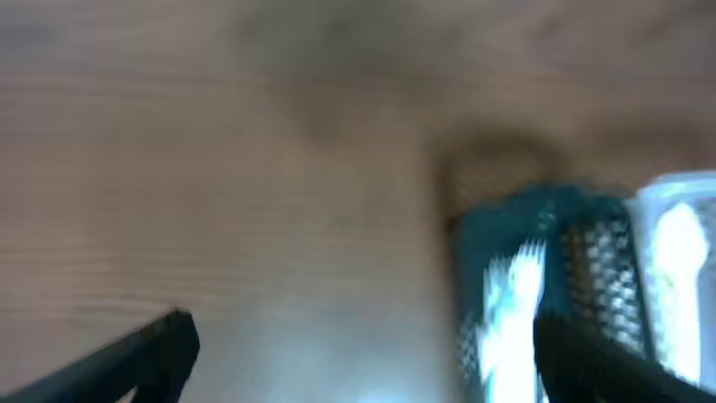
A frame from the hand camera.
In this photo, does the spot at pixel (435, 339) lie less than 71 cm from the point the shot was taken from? Yes.
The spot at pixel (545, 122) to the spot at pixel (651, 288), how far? Between the spot at pixel (545, 122) and the spot at pixel (651, 288), the distance is 17.0 cm.
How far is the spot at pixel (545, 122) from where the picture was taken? The camera is separated from the spot at pixel (545, 122) by 34.9 cm.
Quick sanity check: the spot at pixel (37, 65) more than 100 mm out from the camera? Yes.
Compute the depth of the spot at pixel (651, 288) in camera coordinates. Along the camera's viewing axis, the spot at pixel (651, 288) is 25.0 cm out.
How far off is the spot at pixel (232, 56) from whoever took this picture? The depth of the spot at pixel (232, 56) is 34.0 cm.
